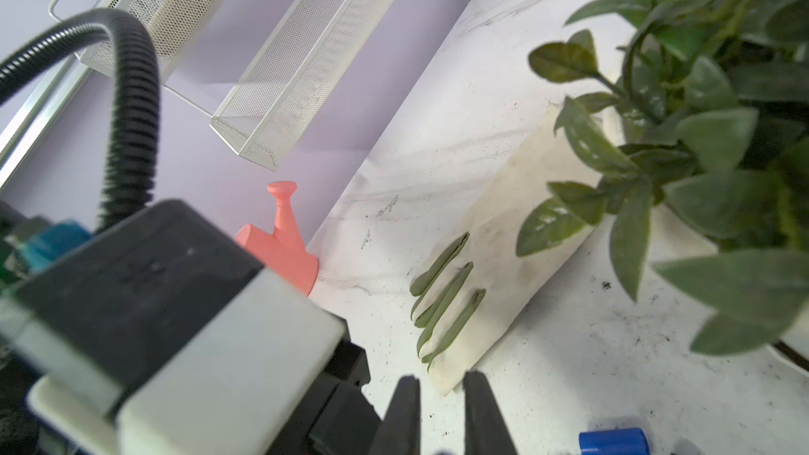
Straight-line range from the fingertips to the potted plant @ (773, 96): 11 centimeters.
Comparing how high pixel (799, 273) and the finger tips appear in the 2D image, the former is higher.
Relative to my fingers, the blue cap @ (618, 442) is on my right.
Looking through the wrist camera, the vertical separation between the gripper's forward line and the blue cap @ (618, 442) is 11 centimeters down.
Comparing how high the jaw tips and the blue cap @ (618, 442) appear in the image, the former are higher.
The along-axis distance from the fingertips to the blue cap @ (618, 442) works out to 5 centimeters.
